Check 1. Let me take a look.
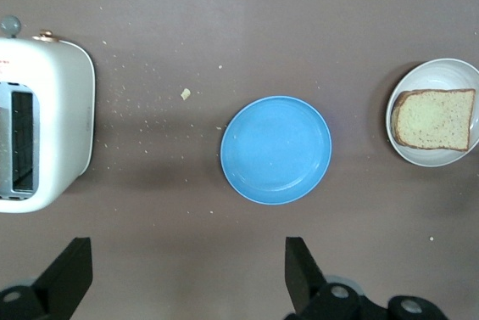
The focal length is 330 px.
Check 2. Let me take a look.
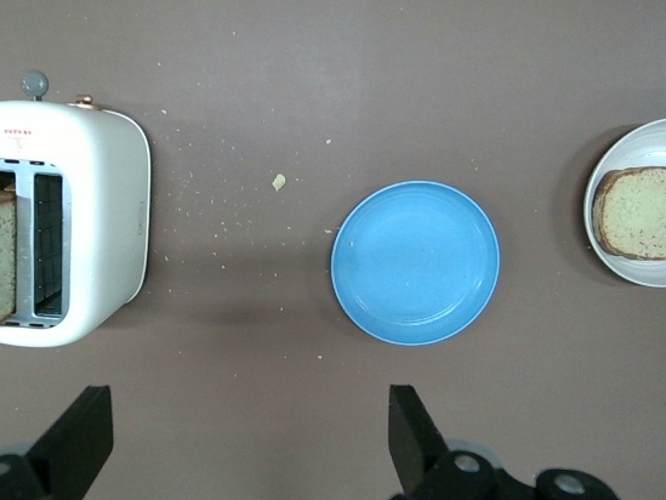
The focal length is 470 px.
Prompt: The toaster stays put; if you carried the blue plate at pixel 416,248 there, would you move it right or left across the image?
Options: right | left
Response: left

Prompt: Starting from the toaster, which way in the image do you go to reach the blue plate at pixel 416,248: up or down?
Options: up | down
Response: down

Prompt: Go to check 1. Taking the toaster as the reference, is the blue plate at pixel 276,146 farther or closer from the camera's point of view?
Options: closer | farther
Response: farther

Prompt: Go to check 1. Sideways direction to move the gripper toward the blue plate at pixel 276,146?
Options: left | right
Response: right

